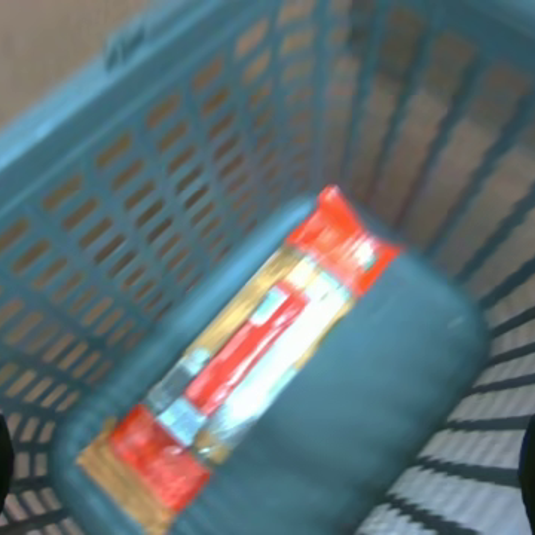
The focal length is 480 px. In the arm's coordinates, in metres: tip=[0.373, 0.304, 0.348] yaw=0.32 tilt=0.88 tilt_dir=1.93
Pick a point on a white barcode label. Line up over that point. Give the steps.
White barcode label: pixel (183, 418)
Where the gripper would land: (271, 473)
Error right in the picture ≈ -0.067 m
Error up in the picture ≈ 0.038 m
Picture right, in the arm's axes = (cos(yaw), sin(yaw)) = (cos(0.32), sin(0.32)) = (0.949, 0.315)
Picture up, in the arm's axes = (-sin(yaw), cos(yaw)) = (-0.315, 0.949)
Move = error right × picture right + error up × picture up = -0.067 × (0.949, 0.315) + 0.038 × (-0.315, 0.949) = (-0.076, 0.015) m
New position = tip + move = (0.373, 0.304) + (-0.076, 0.015) = (0.297, 0.319) m
Length of the move = √((-0.076)² + 0.015²) = 0.077 m
Already lined up (within 0.02 m)? 0.077 ≥ 0.02, so no
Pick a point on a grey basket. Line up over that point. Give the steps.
Grey basket: pixel (510, 121)
Where the gripper would land: (271, 473)
Error right in the picture ≈ 0.141 m
Error up in the picture ≈ 0.186 m
Picture right, in the arm's axes = (cos(yaw), sin(yaw)) = (cos(0.32), sin(0.32)) = (0.949, 0.315)
Picture up, in the arm's axes = (-sin(yaw), cos(yaw)) = (-0.315, 0.949)
Move = error right × picture right + error up × picture up = 0.141 × (0.949, 0.315) + 0.186 × (-0.315, 0.949) = (0.075, 0.221) m
New position = tip + move = (0.373, 0.304) + (0.075, 0.221) = (0.448, 0.525) m
Length of the move = √(0.075² + 0.221²) = 0.233 m
Already lined up (within 0.02 m)? 0.233 ≥ 0.02, so no
